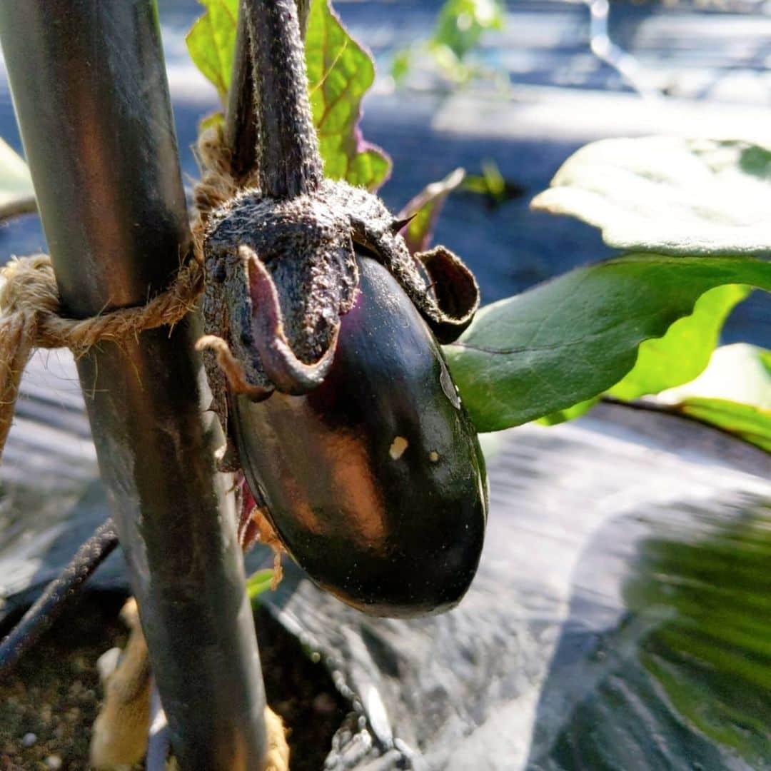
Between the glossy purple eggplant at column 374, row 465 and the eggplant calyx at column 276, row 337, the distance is 36 mm.
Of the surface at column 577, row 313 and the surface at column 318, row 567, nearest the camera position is the surface at column 318, row 567.
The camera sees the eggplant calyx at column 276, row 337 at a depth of 221 mm.
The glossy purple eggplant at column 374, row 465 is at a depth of 242 mm.
